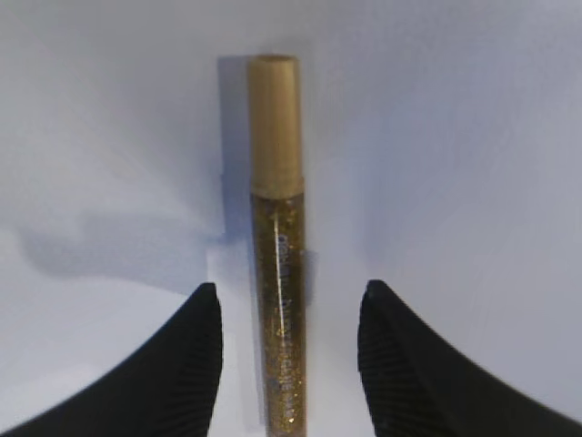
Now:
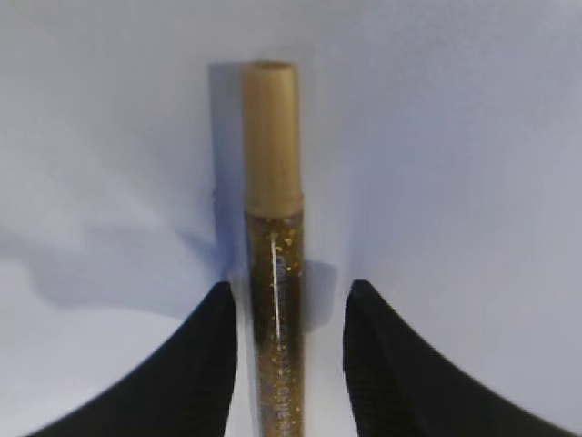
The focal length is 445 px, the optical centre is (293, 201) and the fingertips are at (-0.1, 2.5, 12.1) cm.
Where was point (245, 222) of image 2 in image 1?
[251, 204]
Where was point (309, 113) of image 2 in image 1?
[311, 103]
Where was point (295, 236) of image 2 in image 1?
[296, 216]
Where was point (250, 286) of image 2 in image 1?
[255, 263]
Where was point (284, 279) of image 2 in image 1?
[286, 256]
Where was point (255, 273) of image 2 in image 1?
[259, 251]
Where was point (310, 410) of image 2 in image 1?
[312, 382]
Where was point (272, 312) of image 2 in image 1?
[275, 288]
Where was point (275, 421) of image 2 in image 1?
[279, 393]
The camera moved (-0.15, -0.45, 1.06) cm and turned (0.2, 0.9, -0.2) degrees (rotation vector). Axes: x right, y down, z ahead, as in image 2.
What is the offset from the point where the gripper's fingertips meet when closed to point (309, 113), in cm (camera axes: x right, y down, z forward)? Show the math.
Match in image 1: (311, 103)
Lens distortion: small
With the camera's turn undone = (311, 103) rotated by (-0.2, -0.9, 0.2) degrees = (304, 105)
Disparity in y = 105 − 113 = -8 px, too small to triangulate
Depth ≈ 10.3 cm
Right of the camera = (x − centre x) × depth ÷ focal length = (309 − 293) × 10.3 ÷ 445 = 0.4 cm
Down from the camera = (y − centre y) × depth ÷ focal length = (113 − 201) × 10.3 ÷ 445 = -2.0 cm
From the fingertips = (right, down, depth) − fingertips = (0.4, -2.0, 10.3) − (-0.1, 2.5, 12.1) = (0.5, -4.5, -1.8) cm
Between the fingers? no
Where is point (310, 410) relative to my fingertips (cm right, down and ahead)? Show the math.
Match in image 1: (312, 382)
Lens distortion: small
With the camera's turn undone = (312, 382) rotated by (-0.2, -0.9, 0.2) degrees = (304, 384)
Disparity in y = 384 − 410 = -26 px
Pixels from centre = 384 − 201 = 183 px
Depth = (focal length × move down − pixels from centre × move ahead) ÷ disparity = (445 × (-0.45) − 183 × 1.06) ÷ (-26) = (-200.25 − 193.98) ÷ (-26) = -394.23 ÷ (-26) = 15.2 cm
Right of the camera = (x − centre x) × depth ÷ focal length = (310 − 293) × 15.2 ÷ 445 = 0.6 cm
Down from the camera = (y − centre y) × depth ÷ focal length = (410 − 201) × 15.2 ÷ 445 = 7.1 cm
From the fingertips = (right, down, depth) − fingertips = (0.6, 7.1, 15.2) − (-0.1, 2.5, 12.1) = (0.7, 4.6, 3.1) cm
Between the fingers? no
